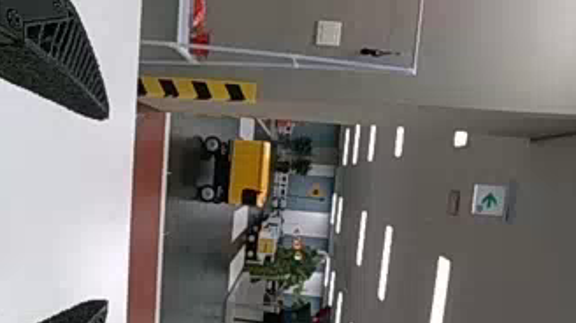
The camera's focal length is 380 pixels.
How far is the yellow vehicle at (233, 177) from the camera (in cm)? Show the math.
Physical span ≈ 69.1 cm
Edges: (232, 202), (237, 139)
Span in pixels = √((237 − 232)² + (202 − 139)²) = 63 px
Depth = focal length × physical span / span in pixels = 380 × 69.1 / 63 = 416.8 cm
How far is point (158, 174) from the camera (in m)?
3.015
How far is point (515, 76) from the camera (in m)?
1.921
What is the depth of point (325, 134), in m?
10.630
